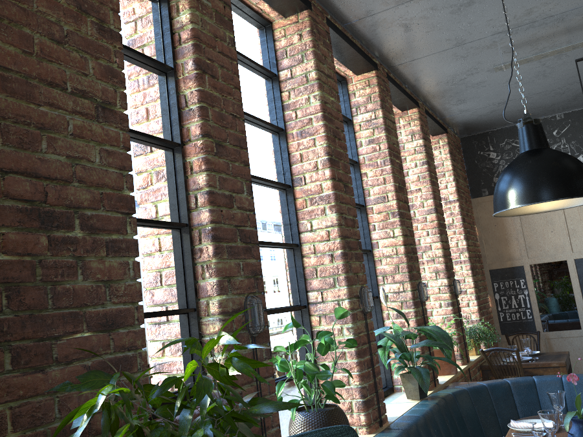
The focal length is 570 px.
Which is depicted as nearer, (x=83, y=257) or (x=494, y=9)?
(x=83, y=257)

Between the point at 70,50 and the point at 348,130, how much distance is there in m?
3.11

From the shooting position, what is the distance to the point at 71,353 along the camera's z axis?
1387 millimetres

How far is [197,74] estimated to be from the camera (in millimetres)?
2145

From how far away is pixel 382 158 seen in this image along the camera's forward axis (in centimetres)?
434

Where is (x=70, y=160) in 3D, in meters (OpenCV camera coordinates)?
(-0.60, -0.16, 1.51)

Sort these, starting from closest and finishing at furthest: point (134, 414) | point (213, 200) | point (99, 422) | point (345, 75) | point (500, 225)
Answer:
point (99, 422) → point (134, 414) → point (213, 200) → point (345, 75) → point (500, 225)

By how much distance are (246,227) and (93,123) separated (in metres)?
0.84

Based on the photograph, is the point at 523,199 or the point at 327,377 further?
the point at 523,199

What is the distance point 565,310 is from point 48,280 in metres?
6.48

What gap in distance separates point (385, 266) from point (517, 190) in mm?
1477

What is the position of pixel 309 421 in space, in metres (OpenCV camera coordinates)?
(0.08, 0.90, 2.55)

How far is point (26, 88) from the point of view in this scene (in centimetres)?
140

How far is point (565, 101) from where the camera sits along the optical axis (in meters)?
6.40

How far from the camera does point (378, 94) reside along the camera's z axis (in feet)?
14.4

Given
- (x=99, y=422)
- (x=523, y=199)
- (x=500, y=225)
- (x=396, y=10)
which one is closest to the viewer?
(x=99, y=422)

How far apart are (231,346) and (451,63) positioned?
364cm

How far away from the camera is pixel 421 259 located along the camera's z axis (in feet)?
17.7

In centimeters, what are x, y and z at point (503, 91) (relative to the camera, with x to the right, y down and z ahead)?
(208, -125, 575)

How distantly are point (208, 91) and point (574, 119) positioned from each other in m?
5.83

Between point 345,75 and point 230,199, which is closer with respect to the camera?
point 230,199

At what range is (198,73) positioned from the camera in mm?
2147

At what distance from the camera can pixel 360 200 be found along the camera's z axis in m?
4.38
